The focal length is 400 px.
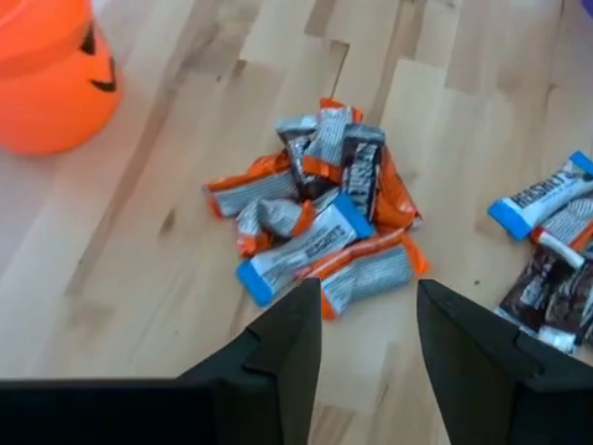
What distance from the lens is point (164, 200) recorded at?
303 millimetres

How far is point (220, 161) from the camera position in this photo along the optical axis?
312 millimetres

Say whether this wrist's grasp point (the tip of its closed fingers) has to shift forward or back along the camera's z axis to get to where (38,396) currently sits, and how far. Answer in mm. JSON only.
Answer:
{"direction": "back", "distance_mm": 71}

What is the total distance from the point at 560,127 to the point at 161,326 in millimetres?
342

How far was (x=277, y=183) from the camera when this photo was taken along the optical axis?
0.942 ft

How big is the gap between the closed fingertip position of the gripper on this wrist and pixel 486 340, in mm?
42

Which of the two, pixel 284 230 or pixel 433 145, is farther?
pixel 433 145

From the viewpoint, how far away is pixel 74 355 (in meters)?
0.268

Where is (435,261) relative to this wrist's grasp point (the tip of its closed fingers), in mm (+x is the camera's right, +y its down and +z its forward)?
(79, 8, 170)

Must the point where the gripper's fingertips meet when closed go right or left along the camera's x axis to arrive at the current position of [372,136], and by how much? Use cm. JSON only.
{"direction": "right", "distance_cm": 3.3}

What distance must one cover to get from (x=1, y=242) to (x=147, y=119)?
13.3 centimetres

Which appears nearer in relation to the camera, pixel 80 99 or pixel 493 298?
pixel 493 298

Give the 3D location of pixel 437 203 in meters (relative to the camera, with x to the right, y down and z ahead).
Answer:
(0.106, -0.014, 0.293)

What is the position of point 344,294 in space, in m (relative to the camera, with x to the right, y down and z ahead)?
(0.032, 0.047, 0.261)

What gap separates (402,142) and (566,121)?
0.143 m

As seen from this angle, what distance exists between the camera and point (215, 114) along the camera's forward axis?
326 mm

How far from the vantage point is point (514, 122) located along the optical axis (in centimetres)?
31.4

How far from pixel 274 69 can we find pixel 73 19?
0.146 meters

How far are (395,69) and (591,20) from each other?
0.655ft

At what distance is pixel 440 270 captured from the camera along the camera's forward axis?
0.903ft

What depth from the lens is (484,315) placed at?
7.9 cm

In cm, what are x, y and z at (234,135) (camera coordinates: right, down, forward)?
(-4.8, -6.8, 32.0)

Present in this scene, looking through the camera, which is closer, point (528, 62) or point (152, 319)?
point (152, 319)

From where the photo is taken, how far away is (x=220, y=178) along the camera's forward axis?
12.08 inches

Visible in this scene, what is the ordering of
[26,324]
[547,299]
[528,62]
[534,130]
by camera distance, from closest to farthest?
[547,299] < [26,324] < [534,130] < [528,62]

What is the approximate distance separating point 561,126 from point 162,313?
34.0 cm

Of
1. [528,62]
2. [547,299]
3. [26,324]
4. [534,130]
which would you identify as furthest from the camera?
[528,62]
